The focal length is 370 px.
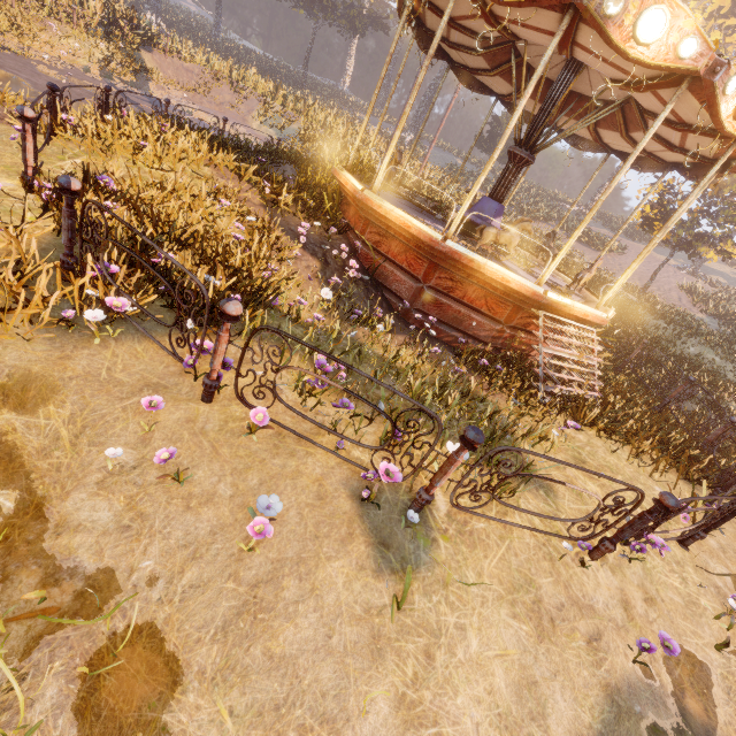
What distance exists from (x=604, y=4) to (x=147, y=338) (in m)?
6.84

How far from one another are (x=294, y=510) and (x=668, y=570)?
414 cm

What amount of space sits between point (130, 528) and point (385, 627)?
1.67 metres

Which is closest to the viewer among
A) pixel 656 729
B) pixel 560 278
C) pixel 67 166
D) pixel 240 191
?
pixel 656 729

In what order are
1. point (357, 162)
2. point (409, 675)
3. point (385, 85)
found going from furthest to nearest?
1. point (385, 85)
2. point (357, 162)
3. point (409, 675)

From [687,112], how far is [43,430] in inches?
376

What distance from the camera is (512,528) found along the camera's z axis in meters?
3.46

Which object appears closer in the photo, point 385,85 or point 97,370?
point 97,370

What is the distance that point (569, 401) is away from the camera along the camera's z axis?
6.81 m

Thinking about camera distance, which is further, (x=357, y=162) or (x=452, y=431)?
(x=357, y=162)

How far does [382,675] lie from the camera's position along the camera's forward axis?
213cm

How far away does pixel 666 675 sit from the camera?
9.70 ft

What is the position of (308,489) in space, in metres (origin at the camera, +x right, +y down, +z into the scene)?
(-0.46, 0.95, 2.87)

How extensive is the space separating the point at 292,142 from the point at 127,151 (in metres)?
11.9

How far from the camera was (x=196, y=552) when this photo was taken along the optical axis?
7.22 ft

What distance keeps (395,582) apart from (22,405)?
2787 mm

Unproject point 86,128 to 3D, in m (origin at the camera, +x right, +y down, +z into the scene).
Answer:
(-4.48, -3.82, 5.86)

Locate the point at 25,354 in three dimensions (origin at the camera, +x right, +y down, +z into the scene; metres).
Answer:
(-2.55, -0.10, 2.74)

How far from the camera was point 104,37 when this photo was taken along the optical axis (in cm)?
1570

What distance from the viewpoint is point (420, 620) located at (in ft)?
8.01

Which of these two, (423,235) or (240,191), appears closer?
(423,235)

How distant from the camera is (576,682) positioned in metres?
2.58

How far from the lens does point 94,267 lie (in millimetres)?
3168
